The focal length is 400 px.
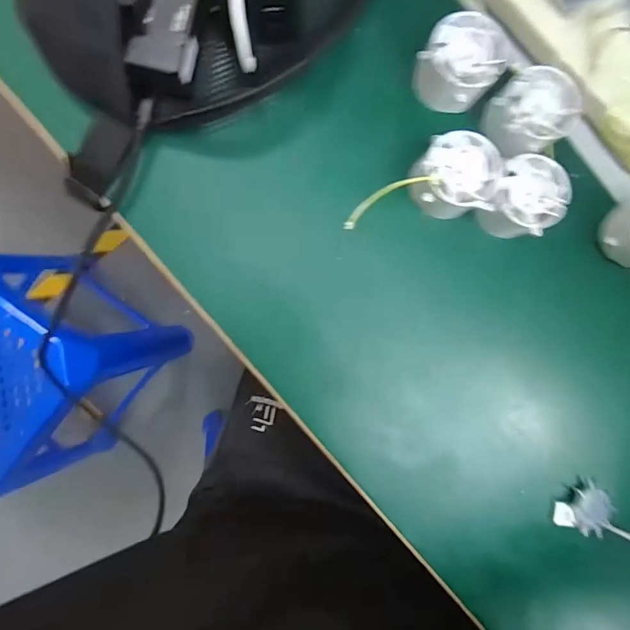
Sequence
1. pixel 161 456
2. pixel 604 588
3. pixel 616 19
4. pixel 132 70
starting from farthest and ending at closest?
pixel 161 456
pixel 604 588
pixel 616 19
pixel 132 70

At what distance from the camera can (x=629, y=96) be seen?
0.307 metres

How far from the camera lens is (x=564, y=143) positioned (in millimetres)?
314

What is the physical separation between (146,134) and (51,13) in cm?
8.0

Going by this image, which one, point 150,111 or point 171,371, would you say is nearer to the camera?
point 150,111

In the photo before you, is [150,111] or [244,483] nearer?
[150,111]

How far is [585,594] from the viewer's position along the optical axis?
1.059ft

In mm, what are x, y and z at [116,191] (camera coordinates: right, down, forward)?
(-135, -84, 273)

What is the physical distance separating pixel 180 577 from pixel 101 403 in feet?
2.114

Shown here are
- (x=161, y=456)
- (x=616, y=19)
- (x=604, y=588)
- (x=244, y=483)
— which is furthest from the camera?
(x=161, y=456)

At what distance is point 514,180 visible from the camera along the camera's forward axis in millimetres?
273

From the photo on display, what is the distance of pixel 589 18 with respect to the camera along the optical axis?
28.5cm

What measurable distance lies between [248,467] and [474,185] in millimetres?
350

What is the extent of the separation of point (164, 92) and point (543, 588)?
461 mm

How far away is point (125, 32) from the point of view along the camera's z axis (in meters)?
0.242

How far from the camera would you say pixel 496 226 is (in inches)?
11.71

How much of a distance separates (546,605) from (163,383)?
0.899 meters

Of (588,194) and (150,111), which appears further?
(588,194)

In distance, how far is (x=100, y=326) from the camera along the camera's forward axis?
911 millimetres

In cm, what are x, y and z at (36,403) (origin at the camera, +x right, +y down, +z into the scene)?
(-38.6, 12.3, 55.8)

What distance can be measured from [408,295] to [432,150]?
14.9 centimetres

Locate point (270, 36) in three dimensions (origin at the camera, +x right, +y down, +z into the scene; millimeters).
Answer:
(-31, -194, 281)

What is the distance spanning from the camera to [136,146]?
0.883 feet
